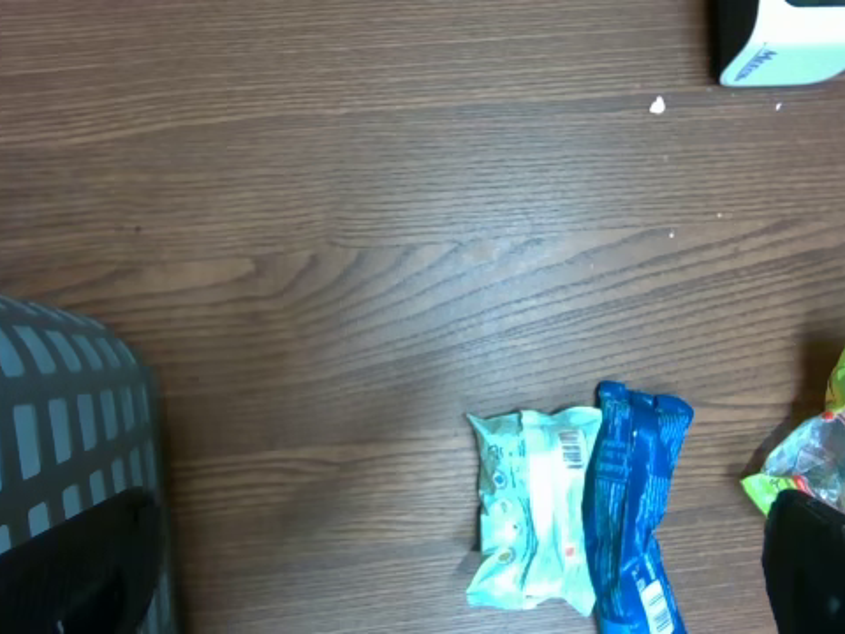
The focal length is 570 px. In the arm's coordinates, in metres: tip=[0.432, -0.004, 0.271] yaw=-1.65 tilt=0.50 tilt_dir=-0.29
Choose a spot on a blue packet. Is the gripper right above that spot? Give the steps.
Blue packet: pixel (646, 421)
Spot straight below the gripper: (403, 386)
Gap right in the picture ≈ 0.153 m
Gap up in the picture ≈ -0.020 m
Picture right, in the arm's axes = (cos(yaw), sin(yaw)) = (cos(-1.65), sin(-1.65)) = (-0.079, -0.997)
Picture up, in the arm's axes = (-sin(yaw), cos(yaw)) = (0.997, -0.079)
Move = gap right × picture right + gap up × picture up = 0.153 × (-0.079, -0.997) + (-0.020) × (0.997, -0.079) = (-0.032, -0.151) m
Target = tip + move = (0.432, -0.004) + (-0.032, -0.151) = (0.400, -0.155) m
Length of the move = √((-0.032)² + (-0.151)²) = 0.154 m
Lined up (within 0.02 m)? 0.154 ≥ 0.02, so no
